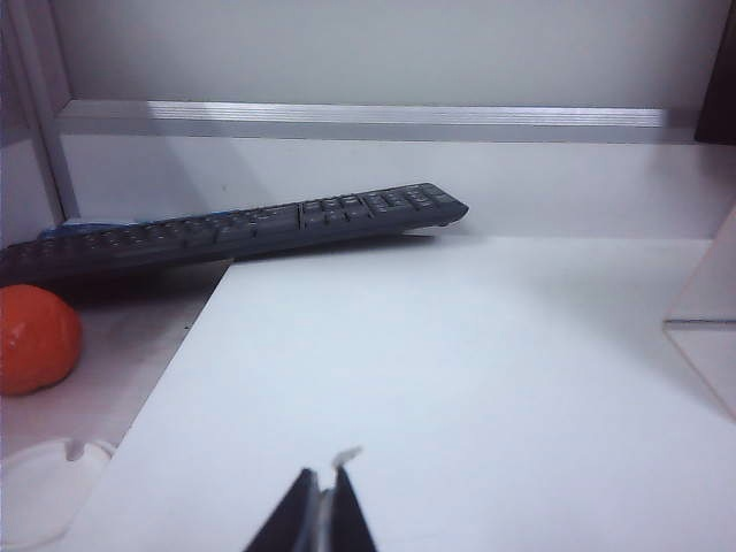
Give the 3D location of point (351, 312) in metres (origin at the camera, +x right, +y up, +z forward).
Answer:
(-0.019, -0.025, 0.377)

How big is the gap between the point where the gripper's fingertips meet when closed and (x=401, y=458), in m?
0.167

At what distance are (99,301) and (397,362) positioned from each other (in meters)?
0.287

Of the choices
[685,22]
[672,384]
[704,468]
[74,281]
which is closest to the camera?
[704,468]

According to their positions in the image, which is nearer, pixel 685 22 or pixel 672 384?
pixel 672 384

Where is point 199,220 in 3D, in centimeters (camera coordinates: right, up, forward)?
(-16.8, 5.4, 49.4)

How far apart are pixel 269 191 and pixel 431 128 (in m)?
0.187

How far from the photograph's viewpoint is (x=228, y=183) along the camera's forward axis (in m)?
0.569

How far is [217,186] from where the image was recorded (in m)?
0.570

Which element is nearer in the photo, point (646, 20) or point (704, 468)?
point (704, 468)

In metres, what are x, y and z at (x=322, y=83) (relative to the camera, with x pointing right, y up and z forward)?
(-0.059, 0.206, 0.555)

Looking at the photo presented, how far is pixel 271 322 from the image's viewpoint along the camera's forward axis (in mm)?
364

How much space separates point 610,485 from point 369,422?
11.8cm

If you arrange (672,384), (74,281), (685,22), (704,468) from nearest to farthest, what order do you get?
(704,468)
(672,384)
(74,281)
(685,22)

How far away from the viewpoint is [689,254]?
480 millimetres

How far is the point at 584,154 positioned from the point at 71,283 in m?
0.498

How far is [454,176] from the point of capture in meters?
0.562

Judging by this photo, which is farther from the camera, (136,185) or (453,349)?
(136,185)

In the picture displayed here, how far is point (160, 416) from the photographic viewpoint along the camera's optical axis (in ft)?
0.905

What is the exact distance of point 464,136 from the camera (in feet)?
1.774

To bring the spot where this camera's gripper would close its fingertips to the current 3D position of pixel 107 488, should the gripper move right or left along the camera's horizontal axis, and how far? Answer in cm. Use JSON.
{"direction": "left", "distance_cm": 11.1}

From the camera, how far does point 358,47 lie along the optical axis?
539 millimetres

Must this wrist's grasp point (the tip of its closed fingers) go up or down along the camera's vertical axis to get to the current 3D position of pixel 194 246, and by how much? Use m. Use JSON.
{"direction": "up", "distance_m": 0.063}

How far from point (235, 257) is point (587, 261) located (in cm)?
30.7

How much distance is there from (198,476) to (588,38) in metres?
0.531

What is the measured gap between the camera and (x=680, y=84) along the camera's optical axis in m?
0.547

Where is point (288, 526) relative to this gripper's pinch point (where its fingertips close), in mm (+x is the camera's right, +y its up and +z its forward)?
(-4, 0, -15)
